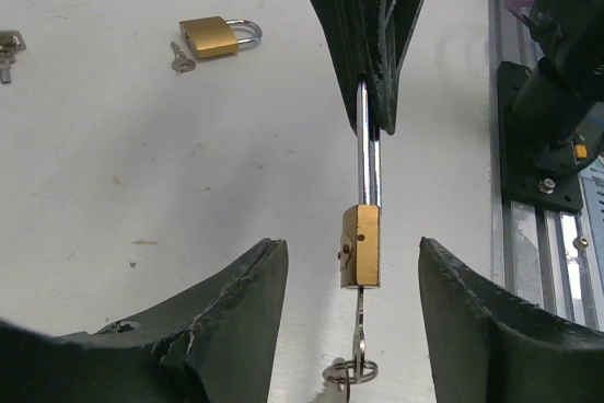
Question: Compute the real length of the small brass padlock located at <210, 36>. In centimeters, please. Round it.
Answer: Probably 7 centimeters.

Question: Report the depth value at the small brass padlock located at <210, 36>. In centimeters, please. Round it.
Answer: That's 39 centimeters.

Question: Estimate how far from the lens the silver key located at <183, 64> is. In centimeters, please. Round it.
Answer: Somewhere near 38 centimeters.

